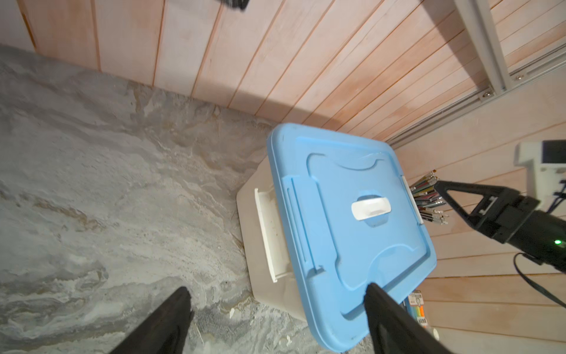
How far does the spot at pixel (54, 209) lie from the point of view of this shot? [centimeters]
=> 23.2cm.
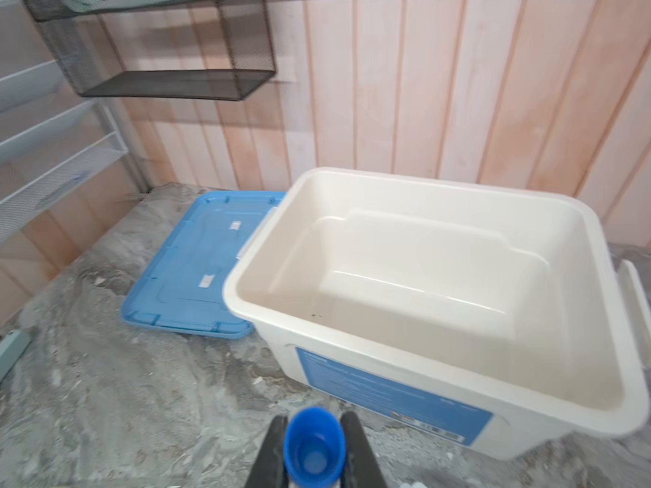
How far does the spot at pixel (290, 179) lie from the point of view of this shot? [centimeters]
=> 66.9cm.
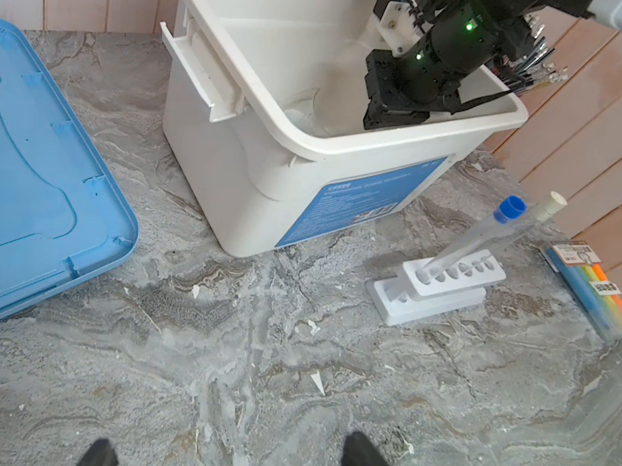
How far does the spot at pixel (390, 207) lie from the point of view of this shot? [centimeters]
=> 51.8cm.
